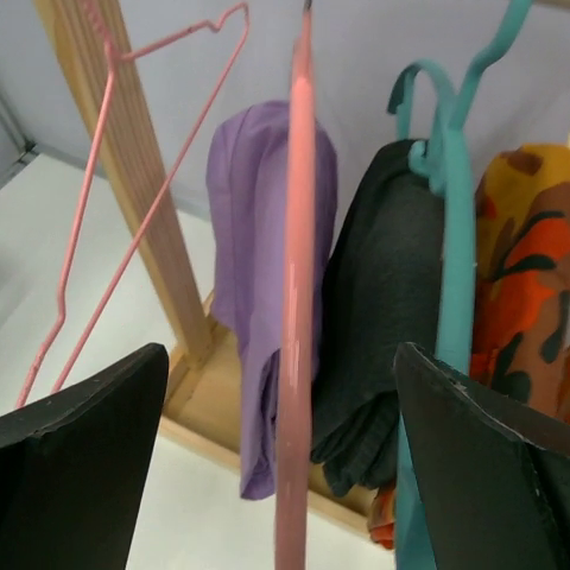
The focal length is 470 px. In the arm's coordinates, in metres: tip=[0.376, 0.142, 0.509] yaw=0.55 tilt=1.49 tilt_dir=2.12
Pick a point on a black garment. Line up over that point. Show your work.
Black garment: at (382, 276)
Going straight down, the gripper lands at: (279, 372)
Offset right in the image ≈ 0.063 m
Offset up in the image ≈ 0.099 m
Image right, in the arm's axes = (cos(yaw), sin(yaw)) = (cos(0.55), sin(0.55)) = (0.853, 0.523)
Image up, in the arm's axes = (-sin(yaw), cos(yaw)) = (-0.523, 0.853)
Move = offset right · image right + offset up · image up = 0.063 · (0.853, 0.523) + 0.099 · (-0.523, 0.853) = (0.002, 0.117) m
Goal = tip + move = (0.376, 0.142) + (0.002, 0.117) = (0.378, 0.259) m
Distance to move = √(0.002² + 0.117²) = 0.117 m
Already lined up (within 0.02 m)? 0.117 ≥ 0.02, so no
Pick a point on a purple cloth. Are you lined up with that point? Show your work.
Purple cloth: at (246, 178)
Going straight down, the gripper lands at: (279, 372)
Offset right in the image ≈ -0.029 m
Offset up in the image ≈ 0.251 m
Image right, in the arm's axes = (cos(yaw), sin(yaw)) = (cos(0.55), sin(0.55)) = (0.853, 0.523)
Image up, in the arm's axes = (-sin(yaw), cos(yaw)) = (-0.523, 0.853)
Move = offset right · image right + offset up · image up = -0.029 · (0.853, 0.523) + 0.251 · (-0.523, 0.853) = (-0.156, 0.199) m
Goal = tip + move = (0.376, 0.142) + (-0.156, 0.199) = (0.220, 0.341) m
Distance to move = √((-0.156)² + 0.199²) = 0.253 m
Lined up (within 0.02 m)? 0.253 ≥ 0.02, so no
